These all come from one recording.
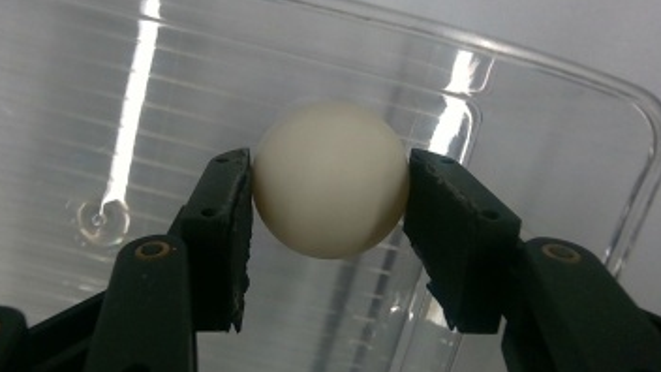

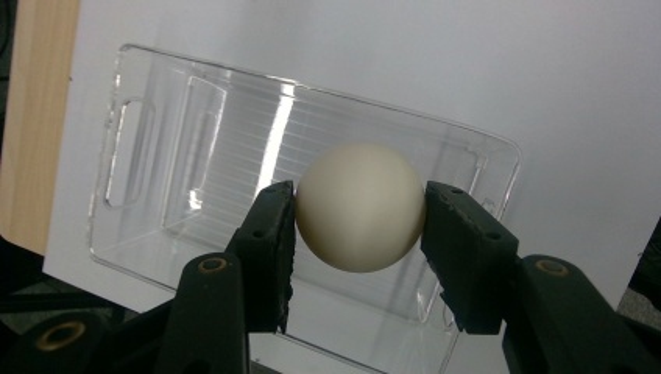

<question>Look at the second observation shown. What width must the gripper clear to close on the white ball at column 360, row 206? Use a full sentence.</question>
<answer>The physical width of the white ball at column 360, row 206 comes out to 3.6 cm.</answer>
